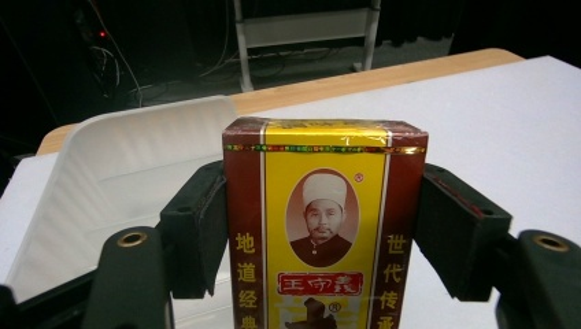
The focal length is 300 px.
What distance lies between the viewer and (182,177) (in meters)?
0.243

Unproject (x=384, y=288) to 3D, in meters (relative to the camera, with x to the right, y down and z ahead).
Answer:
(0.029, 0.039, 0.093)

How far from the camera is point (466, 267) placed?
68 millimetres

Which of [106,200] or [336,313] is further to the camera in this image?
[106,200]

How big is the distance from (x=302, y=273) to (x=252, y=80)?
170.6cm

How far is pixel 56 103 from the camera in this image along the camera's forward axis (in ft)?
3.443

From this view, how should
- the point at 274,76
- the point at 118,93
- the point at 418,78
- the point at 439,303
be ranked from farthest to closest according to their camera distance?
1. the point at 274,76
2. the point at 118,93
3. the point at 418,78
4. the point at 439,303

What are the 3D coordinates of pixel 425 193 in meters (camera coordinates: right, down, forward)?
(0.038, 0.008, 0.084)

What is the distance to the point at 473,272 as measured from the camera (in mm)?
67

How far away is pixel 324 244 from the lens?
8.9 centimetres

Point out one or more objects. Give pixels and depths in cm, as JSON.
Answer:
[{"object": "box", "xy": [322, 226], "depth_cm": 8.8}]

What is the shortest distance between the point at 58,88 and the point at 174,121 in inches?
43.48

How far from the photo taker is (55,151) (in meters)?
0.367

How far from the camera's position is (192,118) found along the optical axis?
0.838 ft

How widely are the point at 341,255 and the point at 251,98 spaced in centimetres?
39.5

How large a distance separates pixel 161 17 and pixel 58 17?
1.174 feet

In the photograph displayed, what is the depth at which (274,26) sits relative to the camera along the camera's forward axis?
4.703 ft

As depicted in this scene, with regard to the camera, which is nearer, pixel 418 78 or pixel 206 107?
pixel 206 107
